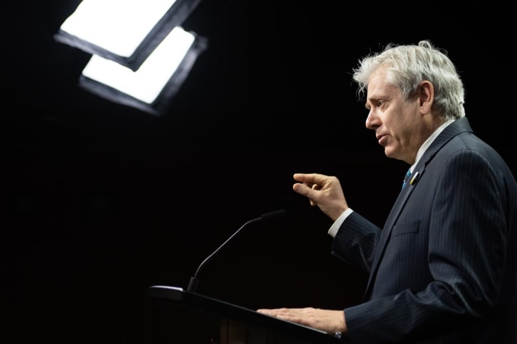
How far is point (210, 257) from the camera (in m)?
3.01
